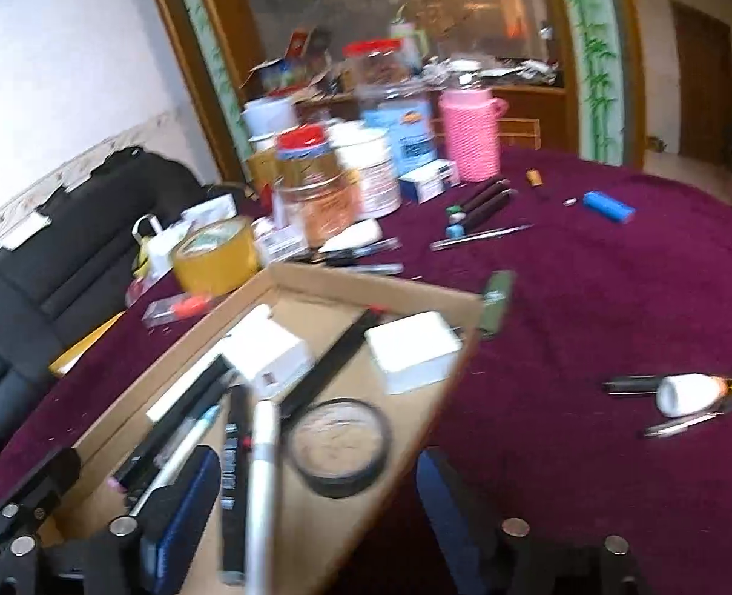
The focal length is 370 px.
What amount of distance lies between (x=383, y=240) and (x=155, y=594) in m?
0.401

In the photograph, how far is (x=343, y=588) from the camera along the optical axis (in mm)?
145

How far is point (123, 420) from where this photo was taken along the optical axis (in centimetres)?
23.1

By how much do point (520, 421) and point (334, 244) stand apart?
26.8cm

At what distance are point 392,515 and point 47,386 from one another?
1101 millimetres

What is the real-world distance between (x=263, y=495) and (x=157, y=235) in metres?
0.985

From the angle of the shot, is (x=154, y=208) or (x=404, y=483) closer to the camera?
(x=404, y=483)

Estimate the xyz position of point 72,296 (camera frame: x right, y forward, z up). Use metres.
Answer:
(-0.913, 0.910, 0.039)

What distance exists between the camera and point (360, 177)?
0.436m

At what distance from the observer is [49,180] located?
3.299ft

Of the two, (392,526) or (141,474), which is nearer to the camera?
(392,526)

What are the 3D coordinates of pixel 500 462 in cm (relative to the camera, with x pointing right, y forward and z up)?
(8.2, 19.4, -9.3)

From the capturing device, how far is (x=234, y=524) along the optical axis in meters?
0.158

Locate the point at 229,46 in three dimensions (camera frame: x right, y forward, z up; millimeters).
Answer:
(-502, 1200, 1056)

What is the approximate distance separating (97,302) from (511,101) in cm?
147.4

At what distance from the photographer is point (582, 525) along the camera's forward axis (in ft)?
0.494

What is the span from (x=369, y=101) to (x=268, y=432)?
453mm

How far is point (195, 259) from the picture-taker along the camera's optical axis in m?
0.371

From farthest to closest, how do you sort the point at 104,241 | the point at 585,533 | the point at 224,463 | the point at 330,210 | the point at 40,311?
the point at 104,241 → the point at 40,311 → the point at 330,210 → the point at 224,463 → the point at 585,533

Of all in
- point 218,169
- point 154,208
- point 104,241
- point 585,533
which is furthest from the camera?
point 218,169

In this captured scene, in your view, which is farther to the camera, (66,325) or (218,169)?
(218,169)

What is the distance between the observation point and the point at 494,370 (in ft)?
0.822

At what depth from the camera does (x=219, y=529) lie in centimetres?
16.8
